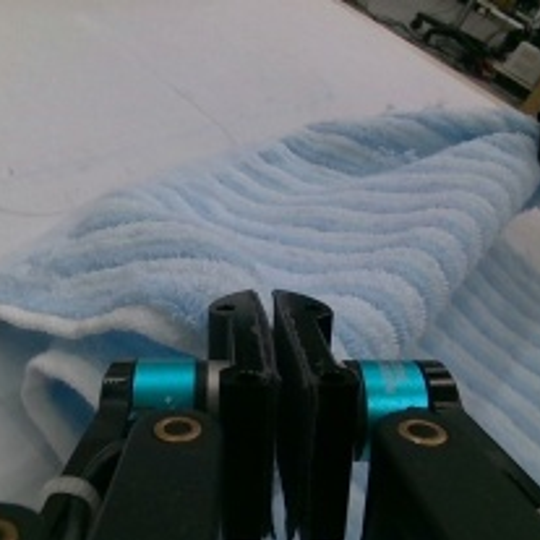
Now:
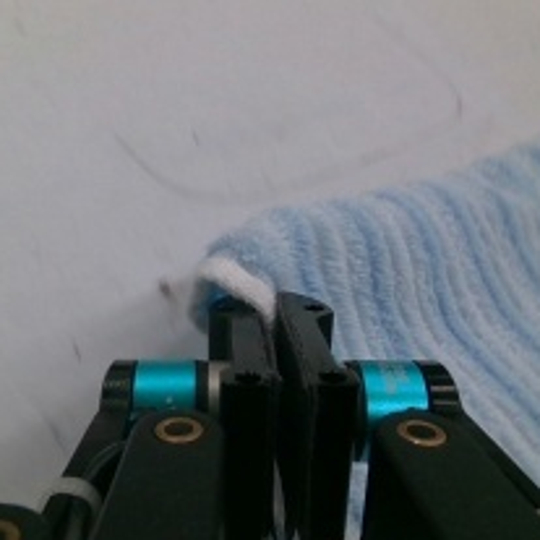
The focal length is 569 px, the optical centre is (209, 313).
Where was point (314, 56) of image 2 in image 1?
[115, 110]
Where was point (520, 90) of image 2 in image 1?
[283, 136]
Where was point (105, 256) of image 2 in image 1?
out of view
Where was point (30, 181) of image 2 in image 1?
out of view
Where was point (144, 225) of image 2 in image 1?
out of view
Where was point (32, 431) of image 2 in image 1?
out of view
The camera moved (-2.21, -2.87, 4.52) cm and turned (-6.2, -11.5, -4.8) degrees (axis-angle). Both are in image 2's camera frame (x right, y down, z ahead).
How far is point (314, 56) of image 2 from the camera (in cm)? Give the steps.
Same point in image 1: (115, 110)
Lens distortion: small
With the camera's turn undone = (115, 110) rotated by (6.2, 11.5, 4.8) degrees = (249, 37)
Parallax in x = 249 − 314 = -65 px
Pixels from centre = 249 − 209 = 40 px
Depth = (focal length × move right − pixels from centre × move ahead) ÷ parallax = (569 × (-2.21) − 40 × 4.52) ÷ (-65) = (-1257.49 − 180.8) ÷ (-65) = -1438.29 ÷ (-65) = 22.1 cm
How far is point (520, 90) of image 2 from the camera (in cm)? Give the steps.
Same point in image 1: (283, 136)
Lens distortion: small
With the camera's turn undone = (283, 136) rotated by (6.2, 11.5, 4.8) degrees = (429, 67)
Parallax in x = 429 − 520 = -91 px
Pixels from centre = 429 − 209 = 220 px
Depth = (focal length × move right − pixels from centre × move ahead) ÷ parallax = (569 × (-2.21) − 220 × 4.52) ÷ (-91) = (-1257.49 − 994.4) ÷ (-91) = -2251.89 ÷ (-91) = 24.7 cm
